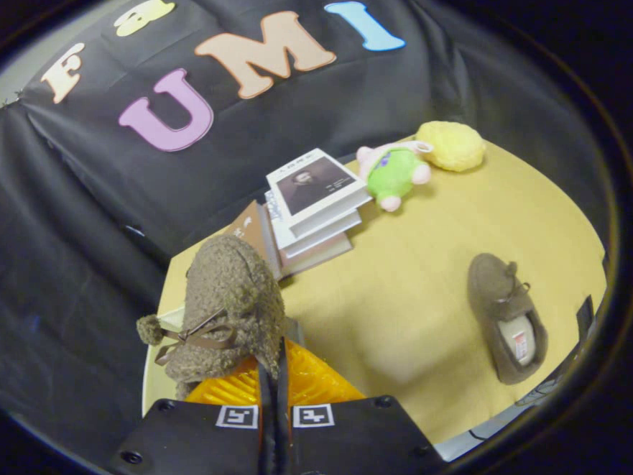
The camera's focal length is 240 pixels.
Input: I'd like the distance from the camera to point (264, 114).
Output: about 65.4 centimeters
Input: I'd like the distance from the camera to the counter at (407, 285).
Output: about 36.7 centimeters
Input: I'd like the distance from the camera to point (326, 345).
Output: about 34.1 centimeters
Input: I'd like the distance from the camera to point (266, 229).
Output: about 48.9 centimeters
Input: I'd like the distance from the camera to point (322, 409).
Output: about 6.1 centimeters
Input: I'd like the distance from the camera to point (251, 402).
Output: about 7.0 centimeters
